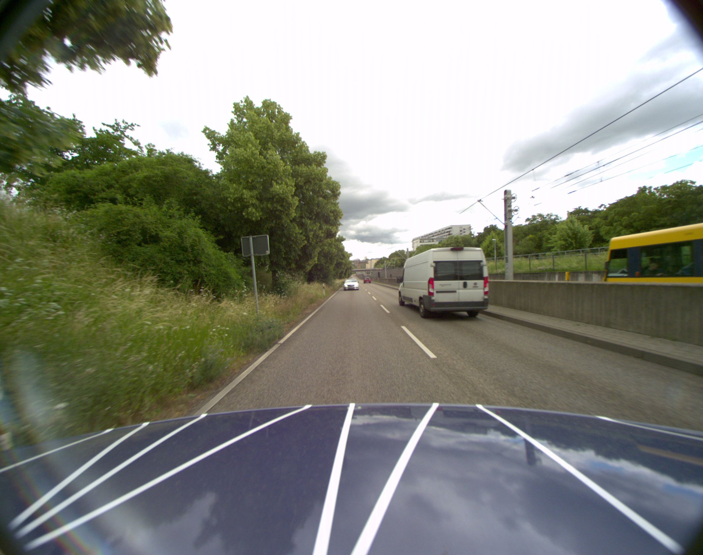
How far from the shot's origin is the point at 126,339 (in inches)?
162

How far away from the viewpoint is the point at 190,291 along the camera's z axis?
319 inches

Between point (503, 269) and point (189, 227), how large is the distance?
397 inches

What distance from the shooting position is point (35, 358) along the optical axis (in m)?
2.69

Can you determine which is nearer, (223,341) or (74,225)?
(223,341)

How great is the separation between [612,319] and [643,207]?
48420 millimetres

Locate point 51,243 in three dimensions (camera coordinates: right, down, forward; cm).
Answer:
(-828, -101, 678)

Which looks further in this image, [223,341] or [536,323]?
[536,323]

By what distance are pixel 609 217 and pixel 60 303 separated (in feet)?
202

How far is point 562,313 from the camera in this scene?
6.97 meters

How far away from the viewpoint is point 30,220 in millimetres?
5947

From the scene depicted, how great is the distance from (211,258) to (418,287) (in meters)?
7.65

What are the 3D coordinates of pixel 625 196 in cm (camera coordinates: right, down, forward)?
(4284, -1313, 3875)

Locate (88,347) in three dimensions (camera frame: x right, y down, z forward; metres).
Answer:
(-3.44, 0.87, 3.20)

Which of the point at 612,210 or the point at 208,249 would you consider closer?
the point at 208,249

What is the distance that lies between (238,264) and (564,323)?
12057 millimetres

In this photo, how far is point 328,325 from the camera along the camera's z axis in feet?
29.6

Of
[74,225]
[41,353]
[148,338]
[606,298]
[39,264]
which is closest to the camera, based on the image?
[41,353]

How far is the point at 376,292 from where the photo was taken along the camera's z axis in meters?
25.6

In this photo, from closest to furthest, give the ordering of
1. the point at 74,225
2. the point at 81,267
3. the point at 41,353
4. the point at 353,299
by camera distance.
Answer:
the point at 41,353 → the point at 81,267 → the point at 74,225 → the point at 353,299

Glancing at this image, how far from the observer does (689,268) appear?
8.19 metres

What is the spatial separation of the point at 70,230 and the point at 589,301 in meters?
13.7

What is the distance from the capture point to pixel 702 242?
25.2 feet
